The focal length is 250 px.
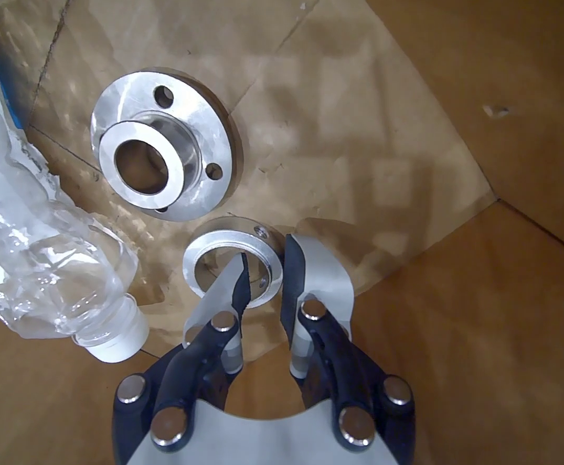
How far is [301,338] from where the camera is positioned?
8.4 cm

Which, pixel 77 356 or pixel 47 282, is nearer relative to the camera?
pixel 47 282

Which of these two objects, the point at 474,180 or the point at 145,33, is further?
the point at 474,180

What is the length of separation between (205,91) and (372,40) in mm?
65

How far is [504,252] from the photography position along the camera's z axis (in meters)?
0.11

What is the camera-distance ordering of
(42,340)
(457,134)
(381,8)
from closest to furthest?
(381,8) → (457,134) → (42,340)

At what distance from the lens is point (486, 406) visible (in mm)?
84

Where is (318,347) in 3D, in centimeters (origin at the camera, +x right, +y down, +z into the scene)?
(1.1, 3.7, 7.8)

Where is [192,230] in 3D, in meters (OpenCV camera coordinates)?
(-0.047, 0.001, 0.133)

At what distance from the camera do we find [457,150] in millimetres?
114

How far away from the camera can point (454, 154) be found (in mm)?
115

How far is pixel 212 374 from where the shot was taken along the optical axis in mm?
72

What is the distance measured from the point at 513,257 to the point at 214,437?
0.13 metres

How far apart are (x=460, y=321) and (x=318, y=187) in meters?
0.09

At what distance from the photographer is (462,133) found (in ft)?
0.35

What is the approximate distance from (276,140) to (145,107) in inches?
2.05

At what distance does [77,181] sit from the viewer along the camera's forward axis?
0.12 meters
